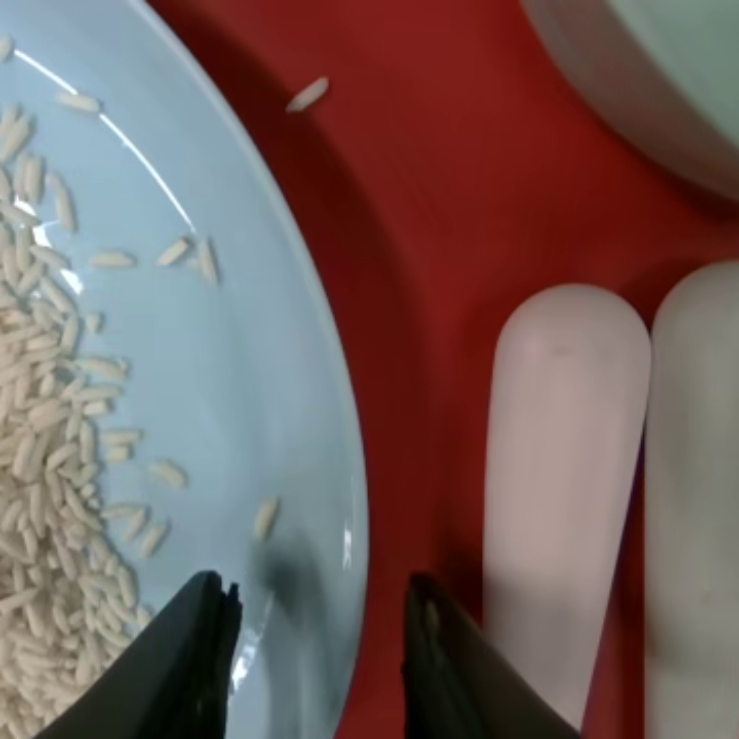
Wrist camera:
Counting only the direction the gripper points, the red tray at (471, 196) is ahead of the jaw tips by 3.1 cm.
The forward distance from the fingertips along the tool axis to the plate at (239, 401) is 1.8 cm.
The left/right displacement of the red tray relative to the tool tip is 2.4 cm right.
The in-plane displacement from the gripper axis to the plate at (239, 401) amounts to 1.1 cm left and 2.4 cm up.
